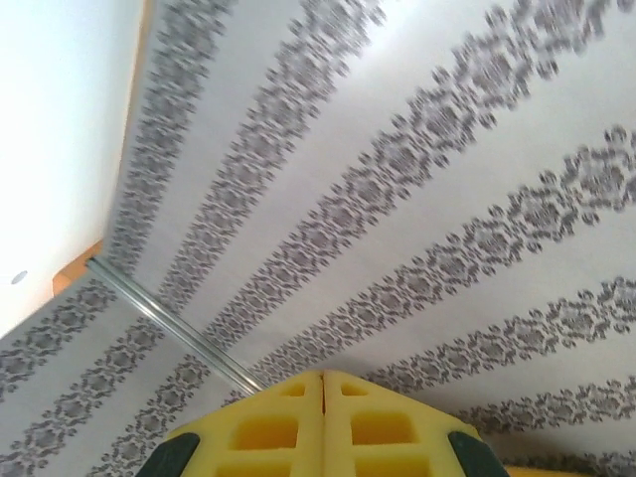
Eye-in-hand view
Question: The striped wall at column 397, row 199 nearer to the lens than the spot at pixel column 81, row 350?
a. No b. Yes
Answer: b

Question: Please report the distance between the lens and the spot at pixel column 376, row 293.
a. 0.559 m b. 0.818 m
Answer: a

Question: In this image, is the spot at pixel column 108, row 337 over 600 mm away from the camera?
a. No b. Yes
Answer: b

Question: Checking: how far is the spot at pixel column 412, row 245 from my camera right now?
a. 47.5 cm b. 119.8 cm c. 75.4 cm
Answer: a

